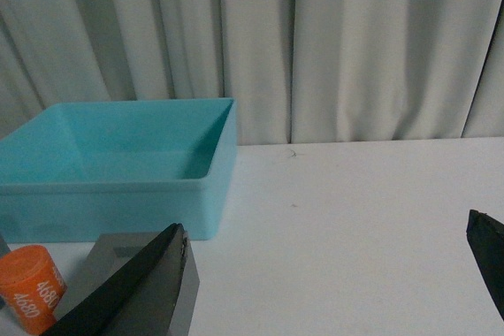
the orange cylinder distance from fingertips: 339 mm
